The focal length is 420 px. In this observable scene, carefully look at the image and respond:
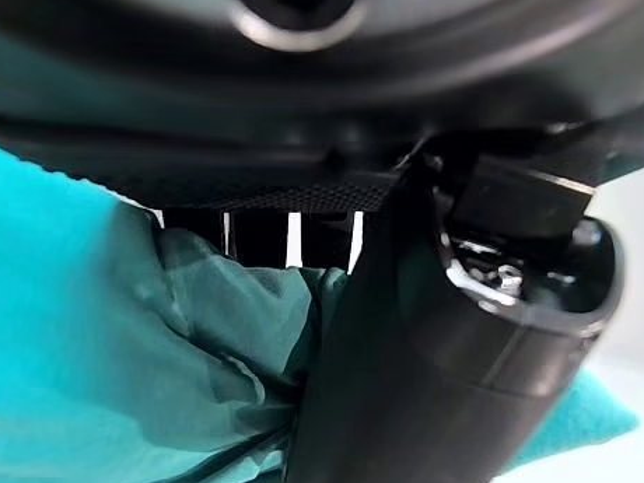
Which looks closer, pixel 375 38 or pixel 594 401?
pixel 375 38

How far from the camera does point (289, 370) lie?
0.091 meters

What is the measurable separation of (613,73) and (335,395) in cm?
6.0

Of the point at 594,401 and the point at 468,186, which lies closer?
the point at 468,186

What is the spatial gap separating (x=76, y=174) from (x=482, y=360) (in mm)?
64

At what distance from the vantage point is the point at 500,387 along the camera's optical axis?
0.194 feet

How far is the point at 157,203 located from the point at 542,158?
0.063 metres

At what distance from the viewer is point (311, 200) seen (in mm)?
80

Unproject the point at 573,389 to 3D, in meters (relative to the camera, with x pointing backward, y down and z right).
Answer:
(-0.088, 0.031, 0.052)

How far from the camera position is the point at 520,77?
0.050 m

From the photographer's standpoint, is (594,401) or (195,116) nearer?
(195,116)

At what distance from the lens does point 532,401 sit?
0.060m

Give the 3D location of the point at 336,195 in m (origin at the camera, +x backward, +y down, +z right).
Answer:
(-0.078, -0.008, 0.003)

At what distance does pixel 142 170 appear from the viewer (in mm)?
65

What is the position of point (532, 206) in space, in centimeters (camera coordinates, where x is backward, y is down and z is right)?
(-6.2, -0.5, 2.9)

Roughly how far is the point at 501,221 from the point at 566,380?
0.080 ft

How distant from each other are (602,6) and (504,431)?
0.054 metres

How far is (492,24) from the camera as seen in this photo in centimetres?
4.5

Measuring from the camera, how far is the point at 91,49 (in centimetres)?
4.9

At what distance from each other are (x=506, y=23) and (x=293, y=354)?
6.9cm

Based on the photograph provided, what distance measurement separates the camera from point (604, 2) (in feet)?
0.140
